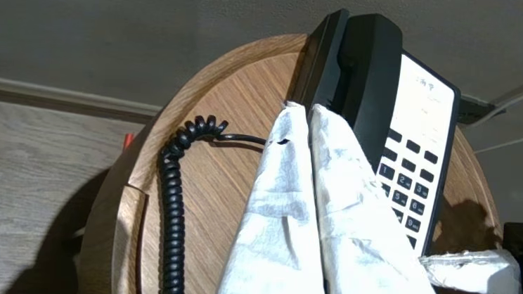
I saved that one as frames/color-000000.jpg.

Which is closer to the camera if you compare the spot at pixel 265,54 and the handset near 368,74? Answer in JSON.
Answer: {"estimate": "handset near 368,74"}
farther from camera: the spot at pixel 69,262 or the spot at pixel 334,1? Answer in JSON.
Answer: {"estimate": "spot at pixel 69,262"}
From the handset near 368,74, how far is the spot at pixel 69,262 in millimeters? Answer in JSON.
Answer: {"estimate_mm": 719}
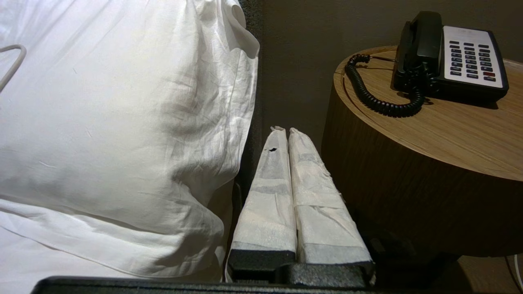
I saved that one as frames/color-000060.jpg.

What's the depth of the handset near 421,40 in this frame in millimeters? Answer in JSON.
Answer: {"estimate_mm": 423}
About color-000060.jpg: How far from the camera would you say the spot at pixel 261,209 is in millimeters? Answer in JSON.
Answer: {"estimate_mm": 85}
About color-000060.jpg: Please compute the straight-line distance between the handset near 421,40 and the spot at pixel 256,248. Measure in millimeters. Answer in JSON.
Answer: {"estimate_mm": 476}
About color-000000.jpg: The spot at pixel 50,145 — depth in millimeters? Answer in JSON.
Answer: {"estimate_mm": 875}
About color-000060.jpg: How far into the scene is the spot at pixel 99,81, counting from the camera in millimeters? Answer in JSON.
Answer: {"estimate_mm": 281}
